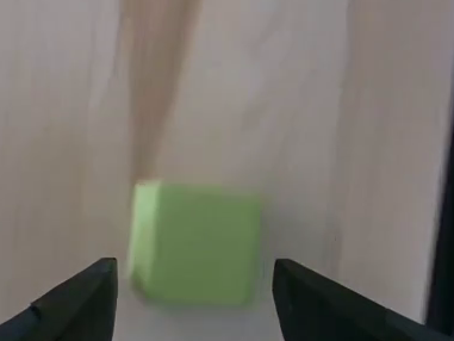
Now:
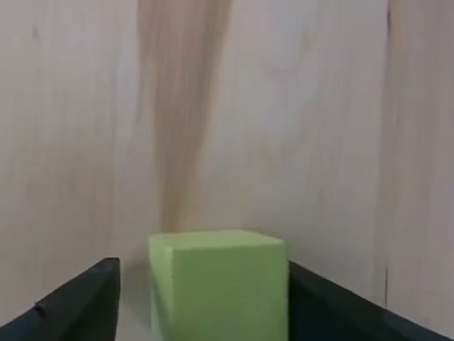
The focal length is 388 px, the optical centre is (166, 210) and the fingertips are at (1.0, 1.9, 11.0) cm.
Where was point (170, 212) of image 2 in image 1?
[141, 160]
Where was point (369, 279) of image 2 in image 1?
[322, 232]
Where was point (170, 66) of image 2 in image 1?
[147, 27]
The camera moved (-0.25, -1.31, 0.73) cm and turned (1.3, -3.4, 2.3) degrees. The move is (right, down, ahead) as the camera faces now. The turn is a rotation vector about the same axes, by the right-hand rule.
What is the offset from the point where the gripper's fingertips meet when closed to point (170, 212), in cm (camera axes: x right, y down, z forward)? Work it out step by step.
In image 1: (141, 160)
Lens distortion: small
With the camera's turn undone = (141, 160) rotated by (-1.3, 3.4, -2.3) degrees = (162, 170)
Shift in y = 170 - 212 = -42 px
Pixels from centre = 170 - 210 = -40 px
Depth = (focal length * move down - pixels from centre * move ahead) / shift = (388 * (-1.31) - (-40) * 0.73) / (-42) = (-508.28 - (-29.2)) / (-42) = -479.08 / (-42) = 11.4 cm
Right of the camera = (x - centre x) * depth / focal length = (170 - 166) * 11.4 / 388 = 0.1 cm
Down from the camera = (y - centre y) * depth / focal length = (212 - 210) * 11.4 / 388 = 0.1 cm
Offset = (right, down, depth) - fingertips = (0.1, 0.1, 11.4) - (1.0, 1.9, 11.0) = (-0.9, -1.8, 0.4) cm
Between the fingers? maybe
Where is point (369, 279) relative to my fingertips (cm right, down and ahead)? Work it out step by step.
In image 1: (322, 232)
Lens distortion: small
With the camera's turn undone = (322, 232) rotated by (-1.3, 3.4, -2.3) degrees = (351, 235)
Shift in y = 235 - 279 = -44 px
Pixels from centre = 235 - 210 = 25 px
Depth = (focal length * move down - pixels from centre * move ahead) / shift = (388 * (-1.31) - 25 * 0.73) / (-44) = (-508.28 - 18.25) / (-44) = -526.53 / (-44) = 12.0 cm
Right of the camera = (x - centre x) * depth / focal length = (369 - 166) * 12.0 / 388 = 6.3 cm
Down from the camera = (y - centre y) * depth / focal length = (279 - 210) * 12.0 / 388 = 2.1 cm
Offset = (right, down, depth) - fingertips = (6.3, 2.1, 12.0) - (1.0, 1.9, 11.0) = (5.3, 0.2, 1.0) cm
Between the fingers? no
